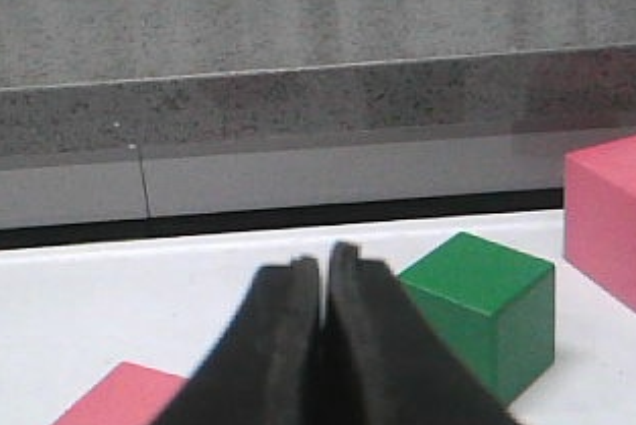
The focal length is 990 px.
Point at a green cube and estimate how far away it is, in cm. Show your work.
Pixel: (484, 293)
Opposite edges: (442, 244), (552, 361)
Size in pixels = √((552 − 442)² + (361 − 244)²) = 161 px
Real size ≈ 6.6 cm
Depth = focal length × real size / size in pixels = 990 × 6.6 / 161 = 40.6 cm
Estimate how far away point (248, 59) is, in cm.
54.9
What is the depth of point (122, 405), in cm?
33.6
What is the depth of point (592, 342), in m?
0.443
